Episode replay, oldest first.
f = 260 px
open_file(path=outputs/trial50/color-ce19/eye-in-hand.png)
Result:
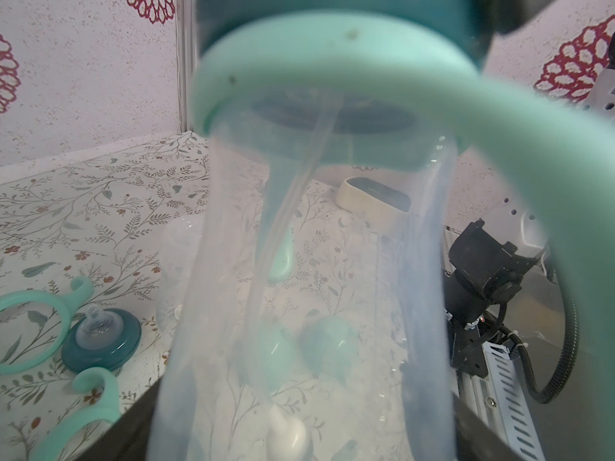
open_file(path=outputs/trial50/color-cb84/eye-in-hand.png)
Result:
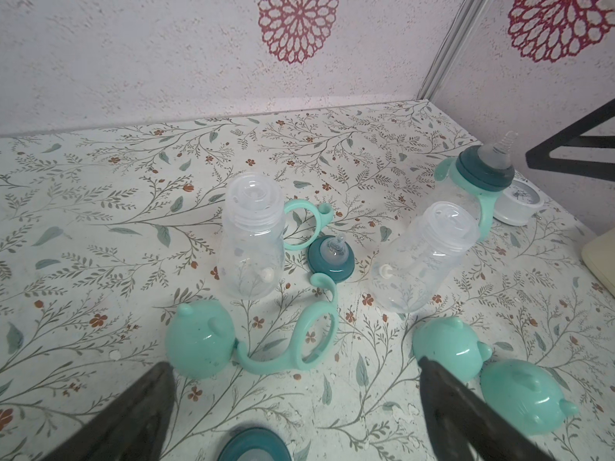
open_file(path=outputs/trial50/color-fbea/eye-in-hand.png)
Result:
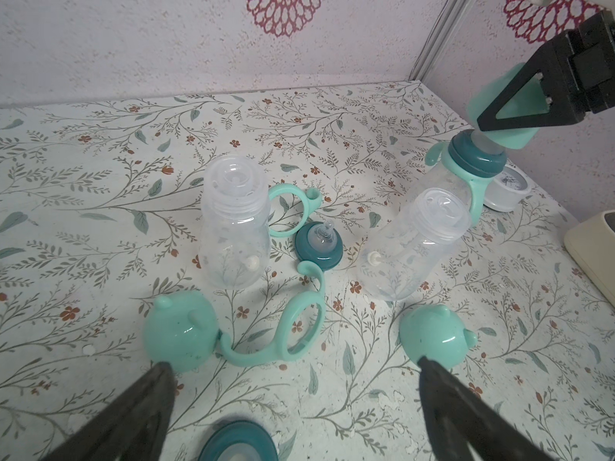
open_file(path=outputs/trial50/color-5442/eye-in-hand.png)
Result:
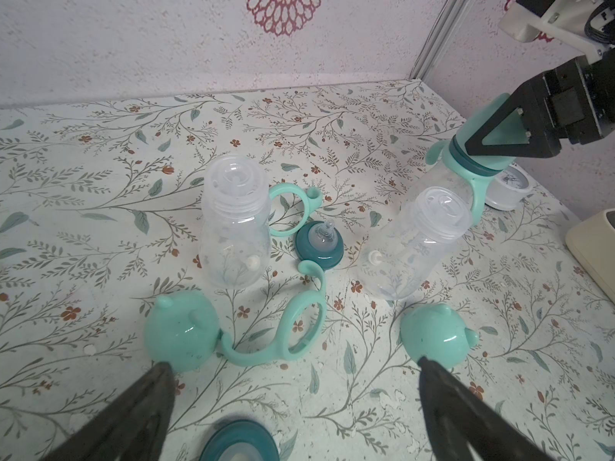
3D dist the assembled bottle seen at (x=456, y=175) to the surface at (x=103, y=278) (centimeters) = 43
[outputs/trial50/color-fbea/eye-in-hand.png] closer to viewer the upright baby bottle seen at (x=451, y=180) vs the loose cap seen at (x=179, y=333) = loose cap
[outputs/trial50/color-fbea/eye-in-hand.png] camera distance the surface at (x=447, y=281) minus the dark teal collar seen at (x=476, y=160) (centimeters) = 6
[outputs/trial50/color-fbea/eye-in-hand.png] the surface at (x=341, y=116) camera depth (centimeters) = 54
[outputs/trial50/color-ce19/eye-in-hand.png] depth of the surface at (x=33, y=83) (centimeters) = 44
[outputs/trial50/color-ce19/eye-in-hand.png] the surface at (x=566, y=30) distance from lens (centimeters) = 44
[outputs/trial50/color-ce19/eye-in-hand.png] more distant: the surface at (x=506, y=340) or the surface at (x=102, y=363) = surface at (x=506, y=340)
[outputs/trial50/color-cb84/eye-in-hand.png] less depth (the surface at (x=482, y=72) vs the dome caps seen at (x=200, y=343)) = dome caps seen at (x=200, y=343)
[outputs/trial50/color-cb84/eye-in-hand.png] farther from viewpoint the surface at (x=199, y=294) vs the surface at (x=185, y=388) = surface at (x=199, y=294)
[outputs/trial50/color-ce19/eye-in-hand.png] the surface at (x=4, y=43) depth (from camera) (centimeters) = 39
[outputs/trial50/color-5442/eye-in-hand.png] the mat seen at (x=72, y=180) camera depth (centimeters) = 32
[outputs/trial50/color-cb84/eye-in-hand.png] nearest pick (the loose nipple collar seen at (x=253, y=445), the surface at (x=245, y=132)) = loose nipple collar seen at (x=253, y=445)
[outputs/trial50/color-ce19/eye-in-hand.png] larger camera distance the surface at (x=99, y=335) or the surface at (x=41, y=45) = surface at (x=41, y=45)
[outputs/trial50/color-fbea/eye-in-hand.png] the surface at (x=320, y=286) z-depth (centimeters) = 30
